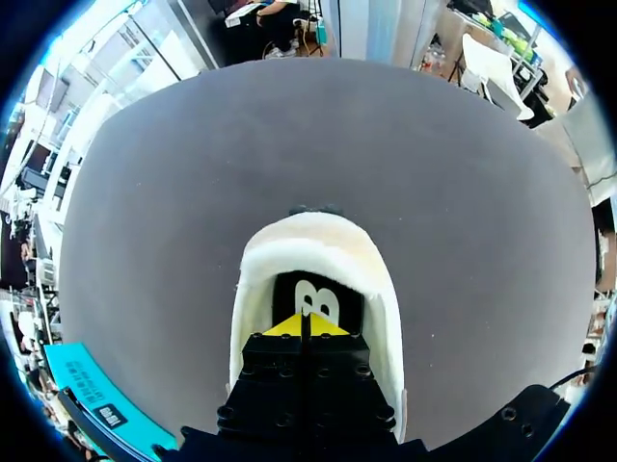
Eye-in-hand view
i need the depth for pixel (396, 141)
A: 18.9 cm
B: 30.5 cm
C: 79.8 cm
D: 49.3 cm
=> A
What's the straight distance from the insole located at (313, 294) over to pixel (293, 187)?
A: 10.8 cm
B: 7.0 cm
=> A
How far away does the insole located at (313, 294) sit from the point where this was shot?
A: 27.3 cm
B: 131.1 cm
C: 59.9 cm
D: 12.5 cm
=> D
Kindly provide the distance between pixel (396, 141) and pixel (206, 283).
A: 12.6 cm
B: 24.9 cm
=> B
